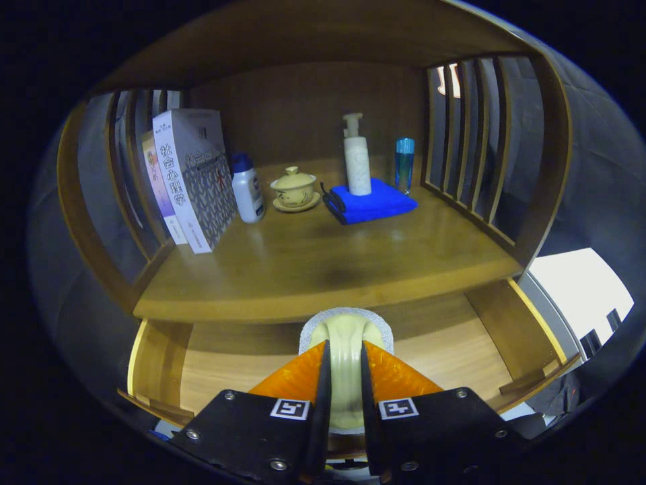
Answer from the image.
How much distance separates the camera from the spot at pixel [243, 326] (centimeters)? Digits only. 31.2
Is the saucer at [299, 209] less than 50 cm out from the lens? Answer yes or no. yes
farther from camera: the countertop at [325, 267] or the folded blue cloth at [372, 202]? folded blue cloth
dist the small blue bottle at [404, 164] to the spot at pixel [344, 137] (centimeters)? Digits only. 13.1
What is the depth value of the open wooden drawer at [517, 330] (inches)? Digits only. 6.9
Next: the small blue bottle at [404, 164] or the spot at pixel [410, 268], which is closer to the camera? spot at pixel [410, 268]
